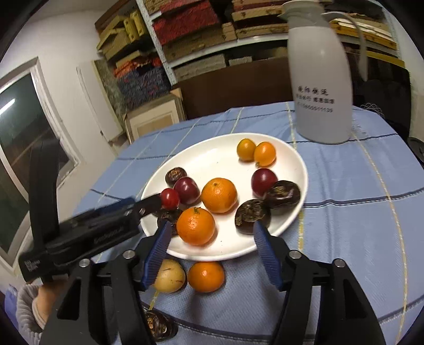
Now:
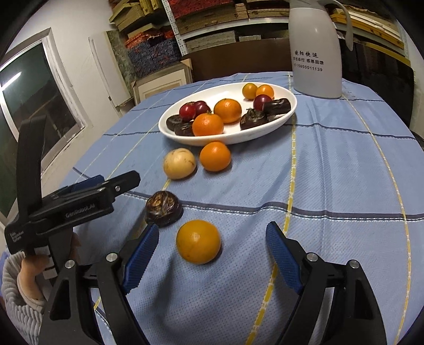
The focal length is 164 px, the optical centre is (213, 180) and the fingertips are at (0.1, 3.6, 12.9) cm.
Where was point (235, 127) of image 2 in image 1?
[230, 219]
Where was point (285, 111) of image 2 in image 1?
[293, 206]
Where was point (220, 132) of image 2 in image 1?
[211, 233]
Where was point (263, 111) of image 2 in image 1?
[264, 201]
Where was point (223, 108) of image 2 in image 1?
[214, 197]
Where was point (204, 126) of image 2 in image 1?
[191, 231]
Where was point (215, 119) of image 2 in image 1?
[203, 223]
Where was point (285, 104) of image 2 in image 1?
[294, 198]
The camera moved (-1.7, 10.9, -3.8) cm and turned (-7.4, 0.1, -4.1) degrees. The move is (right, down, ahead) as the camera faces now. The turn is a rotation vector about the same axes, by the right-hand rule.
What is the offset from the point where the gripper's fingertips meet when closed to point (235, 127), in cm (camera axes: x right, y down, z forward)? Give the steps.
Match in image 1: (230, 219)
Lens distortion: small
Without the rotation = (230, 219) rotated by (7.4, -0.1, 4.1) degrees = (227, 198)
Parallax in y = 198 - 127 = 71 px
Pixels from centre = 198 - 180 = 18 px
Depth = (focal length * move down - pixels from centre * move ahead) / parallax = (164 * 10.9 - 18 * (-3.8)) / 71 = (1787.6 - (-68.4)) / 71 = 1856 / 71 = 26.1 cm
Right of the camera ~ 3.8 cm
Down from the camera ~ -9.0 cm
Offset = (right, down, depth) - fingertips = (3.8, -9.0, 26.1) - (0.1, 3.6, 12.9) = (3.7, -12.6, 13.2) cm
Would the fingertips close on that exact spot? no
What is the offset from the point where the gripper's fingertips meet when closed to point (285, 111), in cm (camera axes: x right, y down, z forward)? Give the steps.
Match in image 1: (293, 206)
Lens distortion: too large to triangulate
Depth by eye ~ 20.0 cm
Right of the camera ~ 10.3 cm
Down from the camera ~ -9.8 cm
Offset = (right, down, depth) - fingertips = (10.3, -9.8, 20.0) - (0.1, 3.6, 12.9) = (10.2, -13.4, 7.1) cm
Would the fingertips close on that exact spot? no
